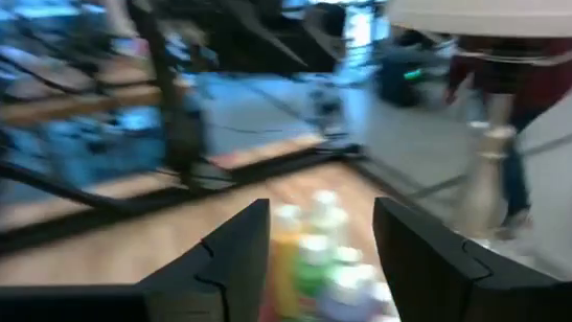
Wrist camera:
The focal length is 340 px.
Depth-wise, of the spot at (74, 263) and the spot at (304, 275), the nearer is the spot at (304, 275).
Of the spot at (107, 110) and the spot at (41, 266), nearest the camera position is the spot at (41, 266).
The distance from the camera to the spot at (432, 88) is 143 inches.
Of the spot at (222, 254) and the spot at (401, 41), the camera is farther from the spot at (401, 41).
